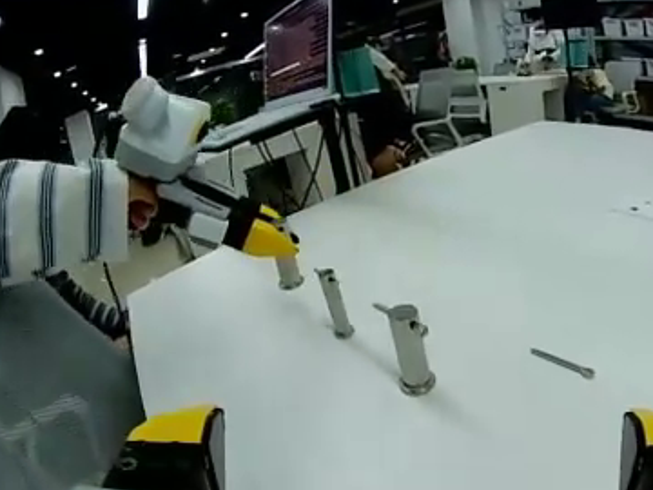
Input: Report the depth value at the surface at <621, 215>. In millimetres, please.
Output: About 384mm.
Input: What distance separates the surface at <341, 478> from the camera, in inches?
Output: About 8.0in.
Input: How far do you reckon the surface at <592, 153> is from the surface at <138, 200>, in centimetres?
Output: About 79.1cm.
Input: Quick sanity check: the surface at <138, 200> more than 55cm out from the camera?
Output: No.
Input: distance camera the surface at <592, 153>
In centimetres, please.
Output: About 63.5cm.
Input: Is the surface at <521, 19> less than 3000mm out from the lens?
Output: No.
